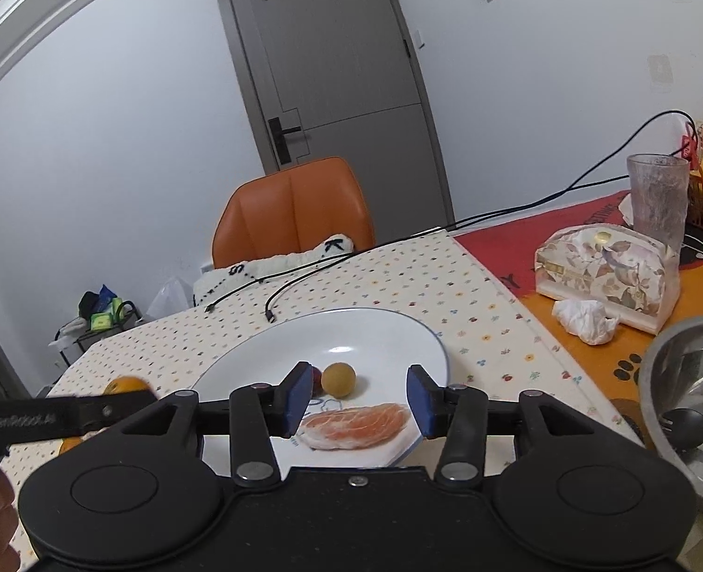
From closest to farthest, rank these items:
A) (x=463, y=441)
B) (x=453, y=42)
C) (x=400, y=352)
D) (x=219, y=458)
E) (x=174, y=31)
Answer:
(x=463, y=441) → (x=219, y=458) → (x=400, y=352) → (x=453, y=42) → (x=174, y=31)

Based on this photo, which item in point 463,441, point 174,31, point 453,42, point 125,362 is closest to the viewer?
point 463,441

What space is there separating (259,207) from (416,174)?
40.46 inches

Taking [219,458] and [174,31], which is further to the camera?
[174,31]

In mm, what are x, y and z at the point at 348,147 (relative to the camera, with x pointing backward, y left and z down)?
(-1607, 18, -672)

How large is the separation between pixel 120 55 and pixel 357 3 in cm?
127.4

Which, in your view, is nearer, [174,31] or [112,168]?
[174,31]

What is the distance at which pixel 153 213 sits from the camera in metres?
1.60

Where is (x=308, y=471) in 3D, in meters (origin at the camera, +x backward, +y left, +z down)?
(-0.058, 0.008, 0.034)

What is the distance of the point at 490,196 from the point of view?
50.96 inches

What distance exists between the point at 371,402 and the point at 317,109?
158.9 centimetres

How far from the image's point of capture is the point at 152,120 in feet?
4.66

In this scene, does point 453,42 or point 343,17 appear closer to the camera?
point 453,42

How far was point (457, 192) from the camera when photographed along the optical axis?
161.4 centimetres

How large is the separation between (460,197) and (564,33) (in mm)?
1074

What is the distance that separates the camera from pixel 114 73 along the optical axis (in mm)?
1270

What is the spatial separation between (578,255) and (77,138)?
2197mm

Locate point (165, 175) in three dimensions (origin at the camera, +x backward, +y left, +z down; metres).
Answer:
(-1.539, 0.954, -0.565)

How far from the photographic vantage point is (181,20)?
123.2 cm

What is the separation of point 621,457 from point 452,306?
29.9 cm

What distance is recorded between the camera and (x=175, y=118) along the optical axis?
144.1 centimetres

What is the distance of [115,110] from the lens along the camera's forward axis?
1.36 m

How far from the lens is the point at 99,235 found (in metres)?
1.58
